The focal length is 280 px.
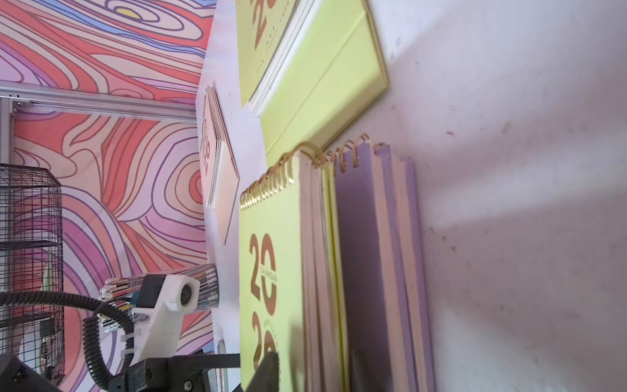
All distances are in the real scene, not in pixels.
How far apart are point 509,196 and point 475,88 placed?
3.7 cm

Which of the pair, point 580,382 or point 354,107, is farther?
point 354,107

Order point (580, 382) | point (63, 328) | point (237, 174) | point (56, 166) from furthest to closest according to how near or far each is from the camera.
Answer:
point (56, 166)
point (63, 328)
point (237, 174)
point (580, 382)

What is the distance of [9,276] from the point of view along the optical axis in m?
0.526

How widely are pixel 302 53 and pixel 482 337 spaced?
0.188 m

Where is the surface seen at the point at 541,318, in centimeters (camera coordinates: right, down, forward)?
(7.0, 3.5, 8.2)

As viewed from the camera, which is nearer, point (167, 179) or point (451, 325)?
point (451, 325)

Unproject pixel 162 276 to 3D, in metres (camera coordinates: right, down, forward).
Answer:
(-0.154, 0.077, 0.283)

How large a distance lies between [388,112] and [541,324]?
0.097 metres

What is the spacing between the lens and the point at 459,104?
0.103 m

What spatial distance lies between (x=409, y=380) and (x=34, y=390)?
0.919 feet

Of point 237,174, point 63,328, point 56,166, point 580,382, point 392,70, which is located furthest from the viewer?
point 56,166

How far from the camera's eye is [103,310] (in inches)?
10.13

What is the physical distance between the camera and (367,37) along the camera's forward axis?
0.463 ft

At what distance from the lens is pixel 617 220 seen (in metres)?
0.068

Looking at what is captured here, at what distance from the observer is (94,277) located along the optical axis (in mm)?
612

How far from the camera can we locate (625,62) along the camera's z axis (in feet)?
0.219

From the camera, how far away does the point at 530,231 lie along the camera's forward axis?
3.32 inches

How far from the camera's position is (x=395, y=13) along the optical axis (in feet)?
0.427

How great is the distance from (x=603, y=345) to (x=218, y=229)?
49.4 centimetres

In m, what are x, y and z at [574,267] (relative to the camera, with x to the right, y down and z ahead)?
(0.072, 0.019, 0.075)

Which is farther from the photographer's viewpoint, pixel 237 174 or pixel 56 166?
pixel 56 166

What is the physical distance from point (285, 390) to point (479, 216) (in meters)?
0.088
